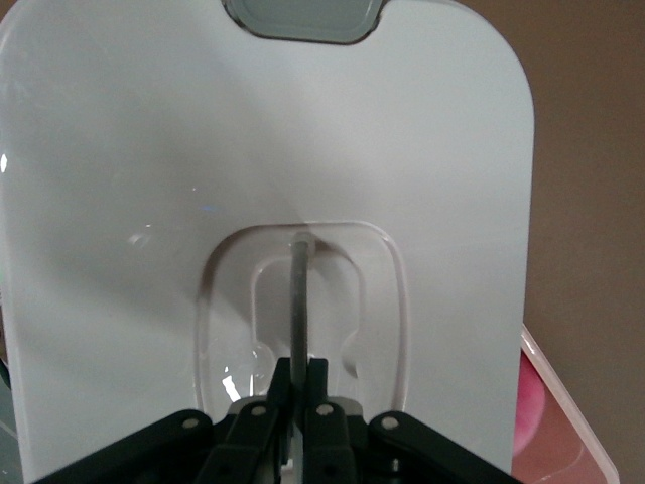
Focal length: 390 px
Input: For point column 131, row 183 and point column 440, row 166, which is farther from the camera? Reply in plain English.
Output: I'd go with point column 440, row 166.
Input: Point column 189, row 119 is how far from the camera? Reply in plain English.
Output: Its depth is about 15.4 centimetres.
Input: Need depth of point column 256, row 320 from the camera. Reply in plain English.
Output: Its depth is about 17.0 centimetres.
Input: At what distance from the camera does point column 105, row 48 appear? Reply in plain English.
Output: I'd say 14.2 centimetres.
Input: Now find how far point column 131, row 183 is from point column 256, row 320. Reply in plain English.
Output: ~7.6 centimetres
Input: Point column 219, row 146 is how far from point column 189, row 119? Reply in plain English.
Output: Looks like 1.5 centimetres.
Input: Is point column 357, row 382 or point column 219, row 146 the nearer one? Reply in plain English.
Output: Point column 219, row 146.
